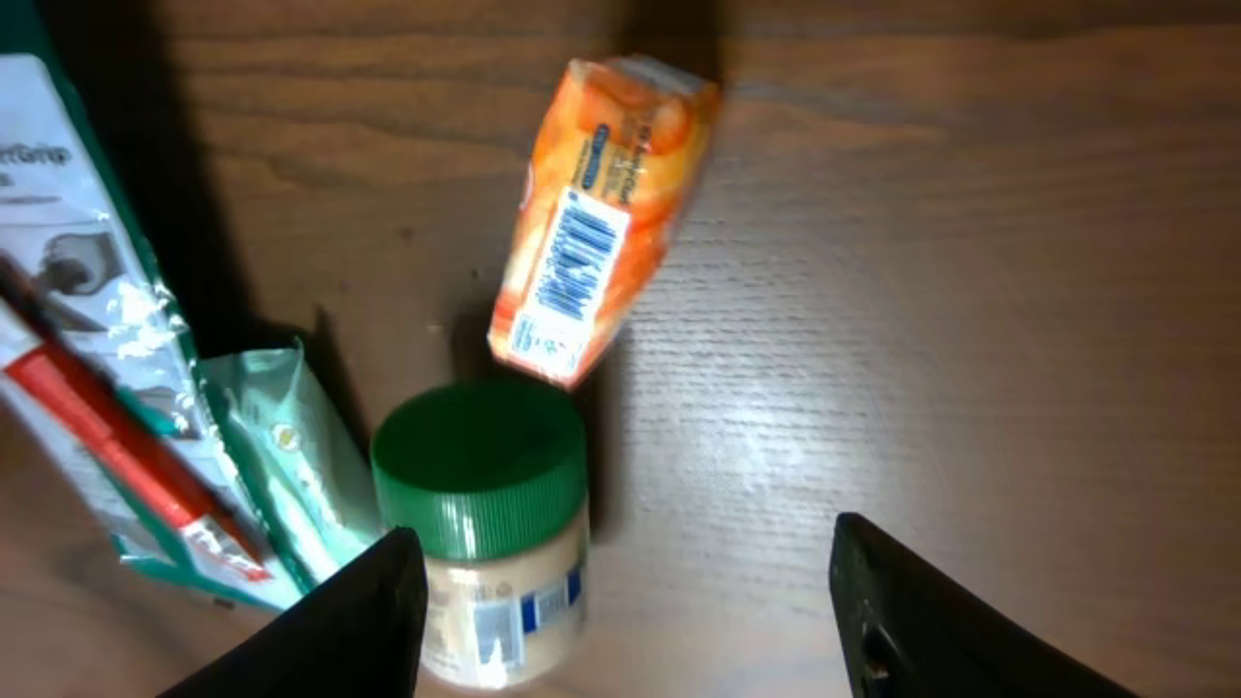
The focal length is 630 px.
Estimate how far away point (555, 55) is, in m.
0.175
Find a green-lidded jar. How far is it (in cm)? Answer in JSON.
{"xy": [479, 444], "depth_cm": 19.1}
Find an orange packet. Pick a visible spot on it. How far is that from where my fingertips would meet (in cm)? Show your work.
Where the fingertips would meet: at (613, 577), depth ≈ 9.5 cm
Orange packet: at (631, 115), depth ≈ 12.8 cm
Forward = object depth - fingertip depth = 12.8 - 9.5 = 3.3 cm
Right of the fingertips ≈ 0.4 cm
Down from the fingertips ≈ -8.2 cm
Distance = √(forward² + right² + down²) = √(3.3² + 0.4² + (-8.2)²) = 8.8 cm
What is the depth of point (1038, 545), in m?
0.198
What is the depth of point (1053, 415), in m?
0.179
